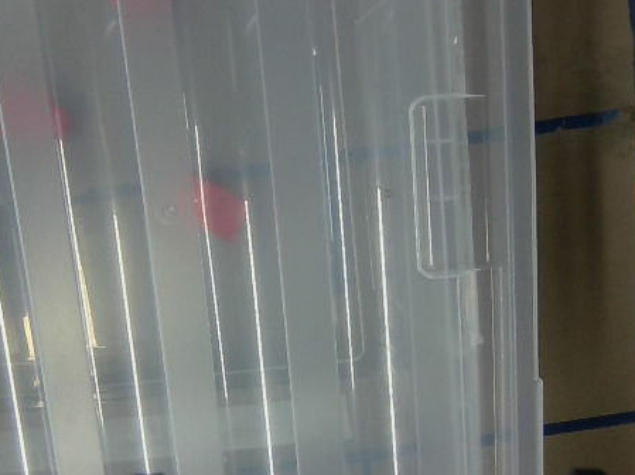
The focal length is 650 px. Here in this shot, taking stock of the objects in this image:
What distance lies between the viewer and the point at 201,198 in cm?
39.7

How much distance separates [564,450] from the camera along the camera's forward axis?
1.730ft

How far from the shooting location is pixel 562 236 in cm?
49.9

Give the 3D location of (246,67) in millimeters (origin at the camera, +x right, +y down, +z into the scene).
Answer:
(-42, -101, 387)

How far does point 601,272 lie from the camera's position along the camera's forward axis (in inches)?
19.84

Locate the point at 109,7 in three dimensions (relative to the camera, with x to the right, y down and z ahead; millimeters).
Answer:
(-121, -134, 384)

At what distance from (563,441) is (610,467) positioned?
1.83 inches

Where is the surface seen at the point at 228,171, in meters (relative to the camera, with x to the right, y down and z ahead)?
(-0.054, -0.040, 0.394)

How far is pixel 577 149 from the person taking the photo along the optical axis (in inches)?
19.23

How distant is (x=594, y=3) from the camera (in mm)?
472

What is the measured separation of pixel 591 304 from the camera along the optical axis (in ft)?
1.667

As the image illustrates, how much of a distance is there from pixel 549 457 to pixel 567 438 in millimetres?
21

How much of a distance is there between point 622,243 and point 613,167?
6.0 centimetres

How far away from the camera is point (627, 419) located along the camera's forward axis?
524 millimetres

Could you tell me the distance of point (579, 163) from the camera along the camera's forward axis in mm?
490
